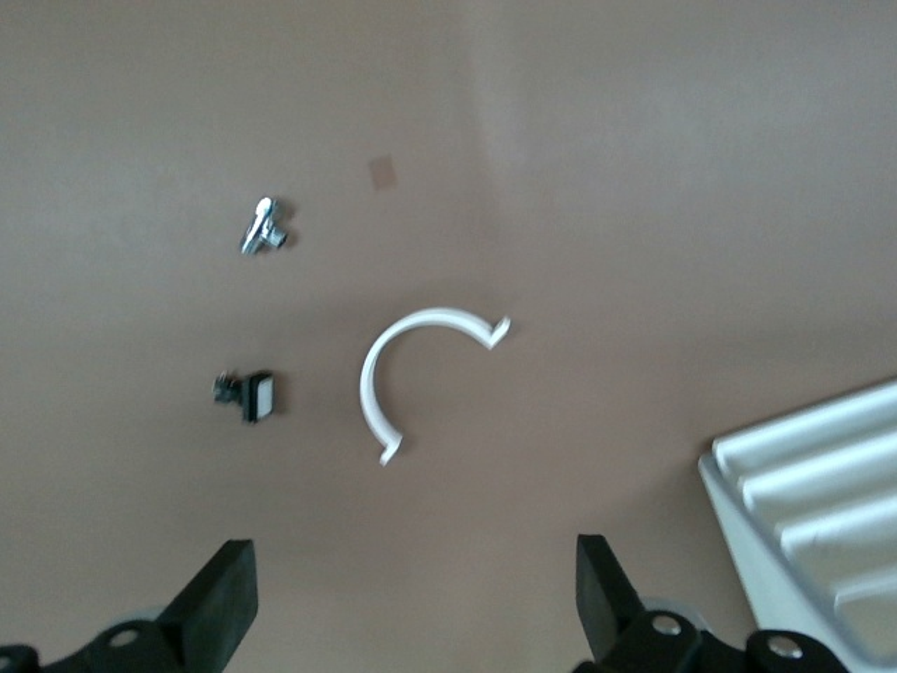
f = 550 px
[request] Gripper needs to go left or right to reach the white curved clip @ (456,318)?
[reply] Right.
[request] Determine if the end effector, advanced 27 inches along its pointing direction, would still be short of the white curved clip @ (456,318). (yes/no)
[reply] No.
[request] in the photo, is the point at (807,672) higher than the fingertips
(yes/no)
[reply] No.
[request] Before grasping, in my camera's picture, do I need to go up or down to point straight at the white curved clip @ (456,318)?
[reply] Up.
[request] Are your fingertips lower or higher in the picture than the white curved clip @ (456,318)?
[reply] Lower.
